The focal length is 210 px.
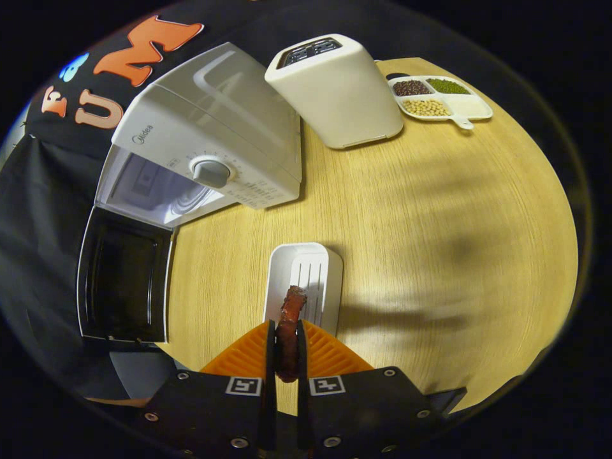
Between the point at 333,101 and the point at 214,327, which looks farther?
the point at 214,327

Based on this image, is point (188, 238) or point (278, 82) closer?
point (278, 82)

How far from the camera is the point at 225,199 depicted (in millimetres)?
338

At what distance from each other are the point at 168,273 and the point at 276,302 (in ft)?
1.193

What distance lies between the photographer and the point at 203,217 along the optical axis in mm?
406

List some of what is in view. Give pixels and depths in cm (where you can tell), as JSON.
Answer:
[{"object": "round dial", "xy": [211, 171], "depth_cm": 19.5}, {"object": "white microwave", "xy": [213, 127], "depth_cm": 16.0}, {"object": "white toaster", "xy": [335, 88], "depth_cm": 16.5}, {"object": "wooden table", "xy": [442, 223], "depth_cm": 20.4}, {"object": "white divided dish", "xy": [440, 99]}, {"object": "small white ribbed tray", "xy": [316, 271], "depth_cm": 24.6}]

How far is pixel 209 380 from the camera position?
5.6 centimetres

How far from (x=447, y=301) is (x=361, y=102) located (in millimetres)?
263

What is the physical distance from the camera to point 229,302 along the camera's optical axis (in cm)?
31.4

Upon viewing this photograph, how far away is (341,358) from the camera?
8.7 centimetres

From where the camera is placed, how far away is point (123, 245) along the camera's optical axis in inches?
13.99

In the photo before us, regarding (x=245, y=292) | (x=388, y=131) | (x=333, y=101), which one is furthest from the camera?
(x=245, y=292)

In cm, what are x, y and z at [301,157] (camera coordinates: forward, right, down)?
(31.8, -0.4, -13.3)

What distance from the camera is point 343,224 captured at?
0.863 feet

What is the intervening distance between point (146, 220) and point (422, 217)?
557 mm

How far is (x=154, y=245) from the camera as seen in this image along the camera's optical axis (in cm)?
42.9

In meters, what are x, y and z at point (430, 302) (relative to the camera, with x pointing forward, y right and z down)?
(0.187, 0.140, 0.088)

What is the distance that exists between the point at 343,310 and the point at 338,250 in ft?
0.280
